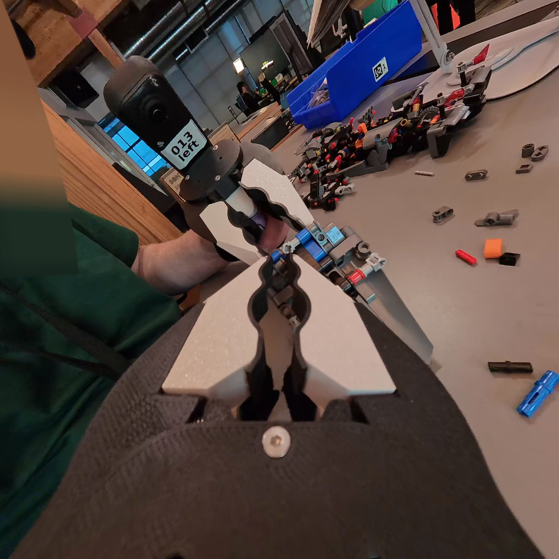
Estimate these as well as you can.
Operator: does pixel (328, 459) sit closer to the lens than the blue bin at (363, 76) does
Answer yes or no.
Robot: yes
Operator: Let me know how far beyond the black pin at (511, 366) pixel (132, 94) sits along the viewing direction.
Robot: 43 mm
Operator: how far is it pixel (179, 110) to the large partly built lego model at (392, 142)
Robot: 255 mm
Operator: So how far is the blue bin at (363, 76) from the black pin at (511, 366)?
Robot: 668 mm
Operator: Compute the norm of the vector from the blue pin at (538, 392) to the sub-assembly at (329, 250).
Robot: 120 mm
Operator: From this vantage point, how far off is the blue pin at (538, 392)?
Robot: 105 mm
